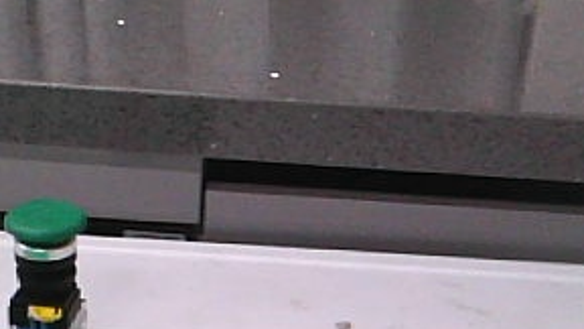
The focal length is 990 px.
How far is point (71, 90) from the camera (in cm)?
59.3
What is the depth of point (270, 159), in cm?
60.1
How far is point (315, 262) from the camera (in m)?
0.61
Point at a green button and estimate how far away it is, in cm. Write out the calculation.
Location: (43, 220)
Edge pixels: (5, 223), (86, 223)
Apparent size = 86 - 5 = 81 px
Physical size ~ 3.8 cm
Distance = focal length * physical size / apparent size = 990 * 3.8 / 81 = 46.4 cm
